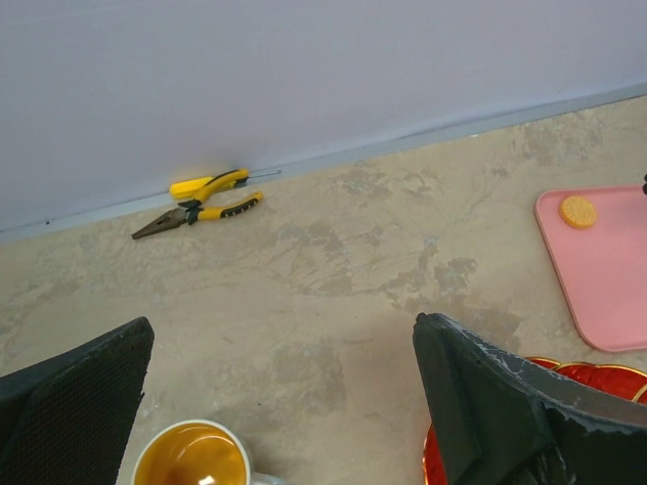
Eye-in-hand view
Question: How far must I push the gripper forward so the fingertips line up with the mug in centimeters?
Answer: 5.3 centimeters

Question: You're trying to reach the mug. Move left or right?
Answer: left

